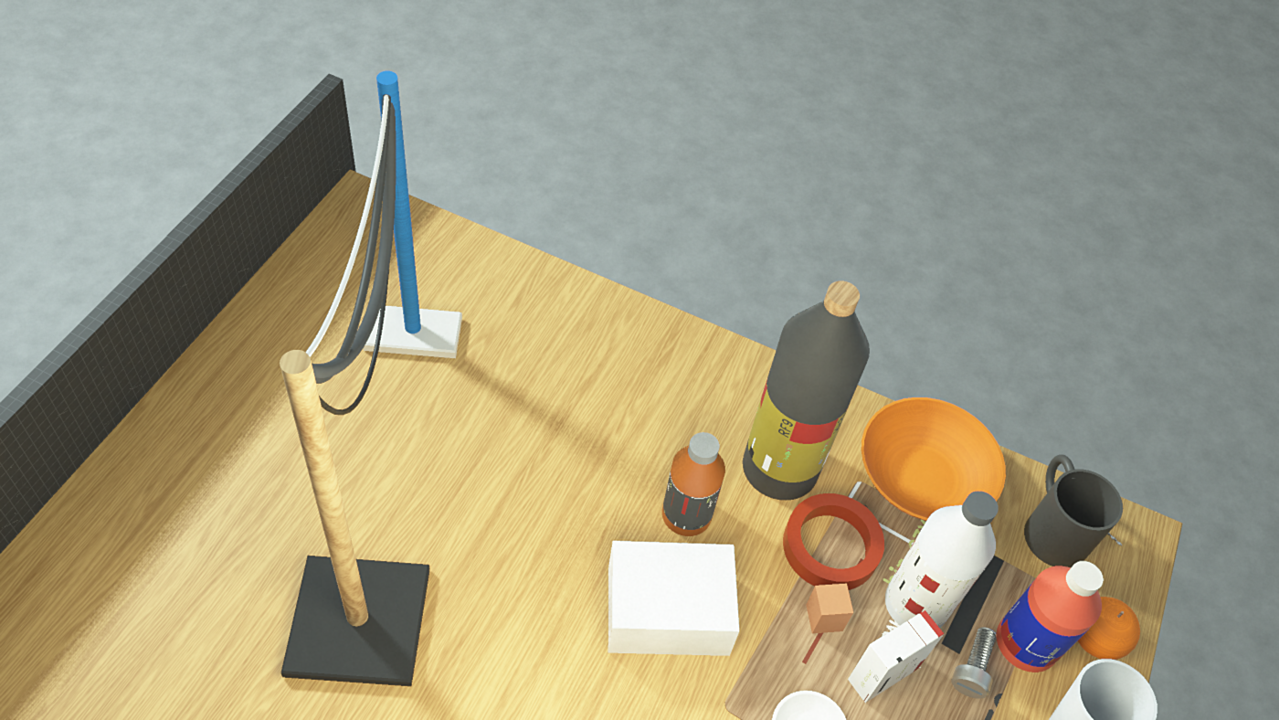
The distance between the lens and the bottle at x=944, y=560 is 1.1 meters.
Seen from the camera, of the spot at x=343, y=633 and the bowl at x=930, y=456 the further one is the bowl at x=930, y=456.
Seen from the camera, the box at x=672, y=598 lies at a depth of 1.2 meters.
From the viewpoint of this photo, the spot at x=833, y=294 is 1.1 meters away.
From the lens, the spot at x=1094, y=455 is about 2.4 meters away.
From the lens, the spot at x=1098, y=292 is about 2.6 meters away.
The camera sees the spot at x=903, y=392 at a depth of 2.4 meters.
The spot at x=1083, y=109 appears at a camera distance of 3.0 meters.
